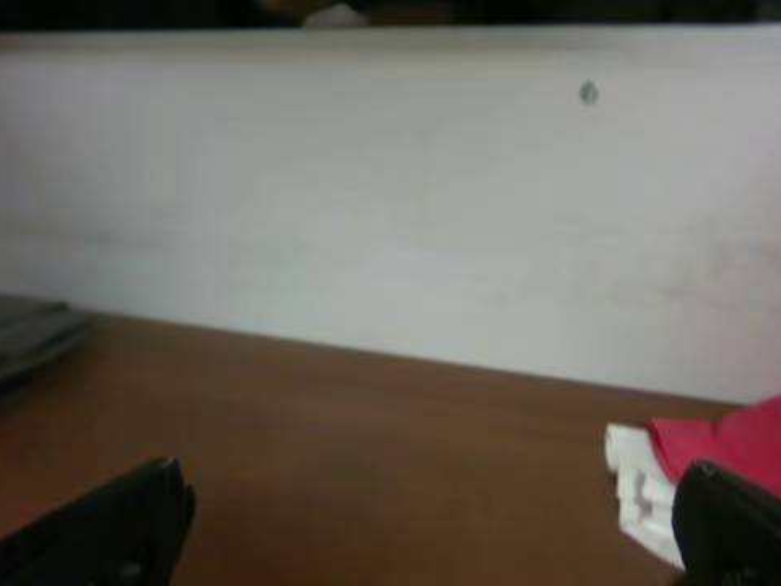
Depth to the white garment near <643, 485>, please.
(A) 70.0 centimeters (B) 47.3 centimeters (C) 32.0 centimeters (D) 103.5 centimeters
B
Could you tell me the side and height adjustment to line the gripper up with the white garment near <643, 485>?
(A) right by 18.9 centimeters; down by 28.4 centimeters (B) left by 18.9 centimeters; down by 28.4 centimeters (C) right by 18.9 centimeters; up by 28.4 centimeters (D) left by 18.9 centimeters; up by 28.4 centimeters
A
